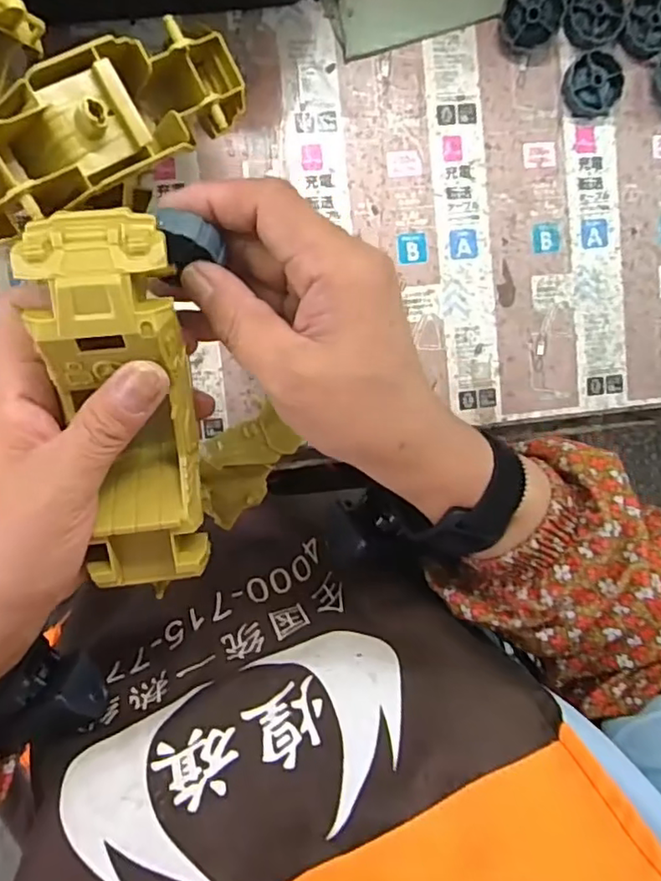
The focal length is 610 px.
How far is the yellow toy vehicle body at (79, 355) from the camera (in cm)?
26.4
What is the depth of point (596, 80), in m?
0.41
